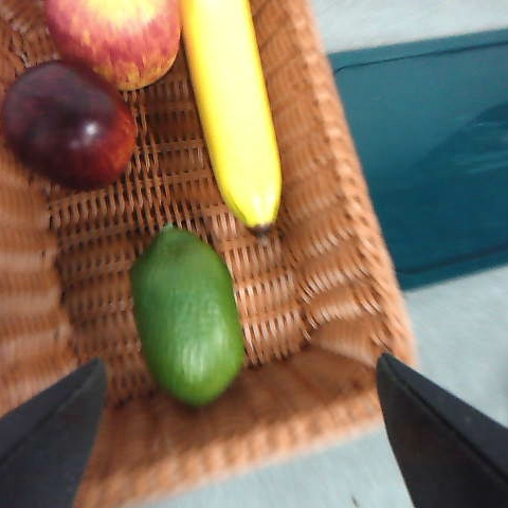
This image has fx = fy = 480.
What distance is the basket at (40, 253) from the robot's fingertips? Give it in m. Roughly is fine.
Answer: The fingertips are 0.17 metres from the basket.
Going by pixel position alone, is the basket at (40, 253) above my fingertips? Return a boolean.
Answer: True.
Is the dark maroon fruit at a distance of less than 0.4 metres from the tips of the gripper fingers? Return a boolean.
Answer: true
